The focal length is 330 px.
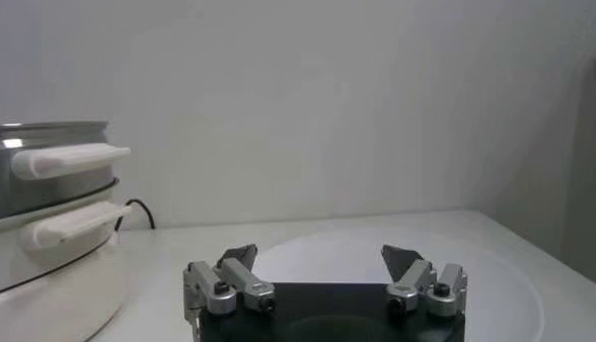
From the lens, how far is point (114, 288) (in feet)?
1.243

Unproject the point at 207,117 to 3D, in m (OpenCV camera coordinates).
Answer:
(-0.179, -0.105, 0.661)

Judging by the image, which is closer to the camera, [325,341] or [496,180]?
[325,341]

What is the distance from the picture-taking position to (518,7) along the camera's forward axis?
599mm

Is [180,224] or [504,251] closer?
[504,251]

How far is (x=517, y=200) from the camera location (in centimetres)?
67.3

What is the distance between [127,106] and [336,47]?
16.85 inches

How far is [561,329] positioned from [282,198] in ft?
1.584

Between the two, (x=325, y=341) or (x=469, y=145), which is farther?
(x=469, y=145)

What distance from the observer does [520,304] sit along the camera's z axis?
323 mm

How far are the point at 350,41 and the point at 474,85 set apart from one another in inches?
10.04

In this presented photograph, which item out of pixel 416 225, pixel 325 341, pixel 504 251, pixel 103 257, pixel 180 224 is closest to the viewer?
pixel 325 341

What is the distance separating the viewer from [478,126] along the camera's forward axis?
0.646 meters

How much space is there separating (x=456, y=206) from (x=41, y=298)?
67.7cm

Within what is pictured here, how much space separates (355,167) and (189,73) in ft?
1.229

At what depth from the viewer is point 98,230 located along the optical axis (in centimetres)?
35.5

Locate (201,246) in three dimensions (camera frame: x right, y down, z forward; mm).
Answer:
(-171, 133, 588)

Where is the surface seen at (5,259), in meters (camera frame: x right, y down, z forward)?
(-0.235, 0.071, 0.269)

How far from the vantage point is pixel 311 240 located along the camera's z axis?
50.4 cm

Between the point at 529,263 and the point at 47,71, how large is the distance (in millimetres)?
902

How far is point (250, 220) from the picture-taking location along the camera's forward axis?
2.288 feet

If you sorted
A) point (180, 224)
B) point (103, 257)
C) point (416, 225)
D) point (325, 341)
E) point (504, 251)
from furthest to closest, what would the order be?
point (180, 224)
point (416, 225)
point (504, 251)
point (103, 257)
point (325, 341)

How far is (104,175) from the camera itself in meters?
0.367
